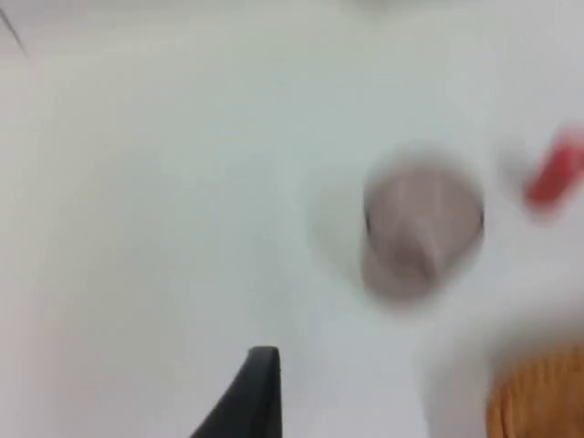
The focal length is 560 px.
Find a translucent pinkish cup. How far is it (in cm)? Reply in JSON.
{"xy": [422, 229], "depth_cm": 35.9}
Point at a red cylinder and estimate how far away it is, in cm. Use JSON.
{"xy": [557, 168], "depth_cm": 39.8}
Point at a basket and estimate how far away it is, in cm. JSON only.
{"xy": [540, 403], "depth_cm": 35.3}
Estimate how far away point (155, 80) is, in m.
0.484
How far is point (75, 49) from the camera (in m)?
0.496
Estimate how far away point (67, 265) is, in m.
0.433
